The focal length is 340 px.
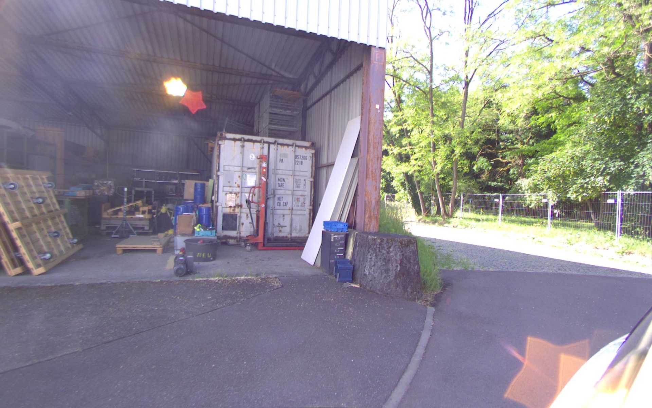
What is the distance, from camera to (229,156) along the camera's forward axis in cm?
803

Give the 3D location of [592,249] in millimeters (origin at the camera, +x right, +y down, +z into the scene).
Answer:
(9263, 1615, 11533)

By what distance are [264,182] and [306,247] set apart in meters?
1.76

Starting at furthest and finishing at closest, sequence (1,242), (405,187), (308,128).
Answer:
1. (405,187)
2. (308,128)
3. (1,242)

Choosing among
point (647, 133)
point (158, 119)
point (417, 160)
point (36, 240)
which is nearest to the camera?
point (36, 240)

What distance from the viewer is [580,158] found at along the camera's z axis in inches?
520

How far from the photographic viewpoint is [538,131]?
40.6m

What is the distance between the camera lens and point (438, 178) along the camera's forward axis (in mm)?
22672

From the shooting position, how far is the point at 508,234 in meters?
15.7

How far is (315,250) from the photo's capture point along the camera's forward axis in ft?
21.2

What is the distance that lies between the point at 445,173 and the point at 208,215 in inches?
702

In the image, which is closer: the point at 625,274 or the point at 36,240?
the point at 36,240

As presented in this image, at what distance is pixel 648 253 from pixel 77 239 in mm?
14879

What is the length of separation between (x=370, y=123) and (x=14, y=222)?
18.1 ft

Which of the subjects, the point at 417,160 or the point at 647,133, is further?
the point at 417,160

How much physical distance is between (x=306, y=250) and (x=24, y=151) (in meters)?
8.58

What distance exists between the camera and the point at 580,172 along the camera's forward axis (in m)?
13.2

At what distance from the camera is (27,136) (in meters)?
9.44

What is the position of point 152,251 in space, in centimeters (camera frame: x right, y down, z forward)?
(-337, 99, 672)

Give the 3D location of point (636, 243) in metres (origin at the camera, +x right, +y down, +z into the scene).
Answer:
(10.15, 1.35, 10.85)

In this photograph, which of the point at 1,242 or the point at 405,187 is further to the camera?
the point at 405,187

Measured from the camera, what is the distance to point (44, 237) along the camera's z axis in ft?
17.9

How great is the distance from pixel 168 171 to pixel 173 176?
0.53 metres
